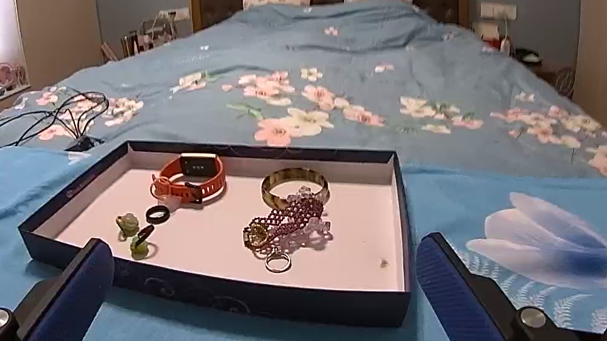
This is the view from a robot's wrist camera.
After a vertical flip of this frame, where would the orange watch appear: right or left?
left
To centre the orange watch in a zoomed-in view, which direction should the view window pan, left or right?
left
